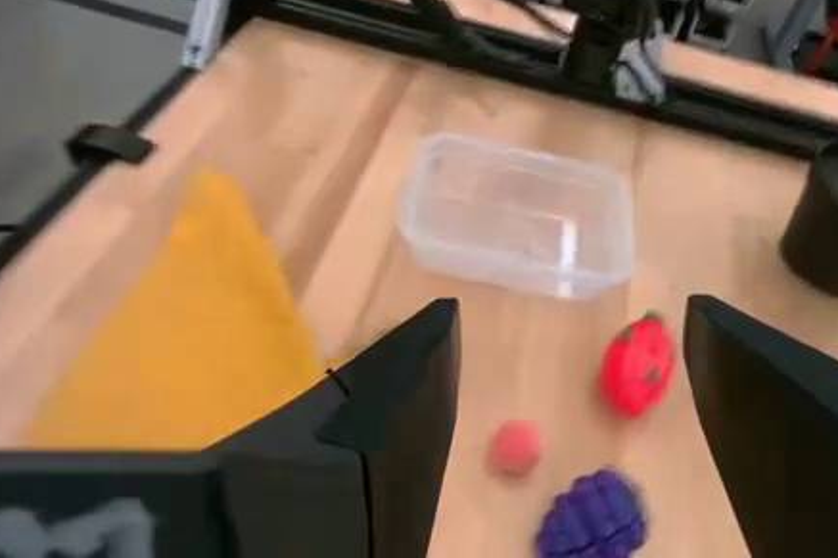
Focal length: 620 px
> Is a small leftward camera yaw a good way to centre the red toy fruit at (637, 363)? Format: JSON
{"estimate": "no"}
> Suppose the red toy fruit at (637, 363) gets bumped leftward in the photo. Does that move it toward the centre? Format: JSON
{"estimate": "yes"}
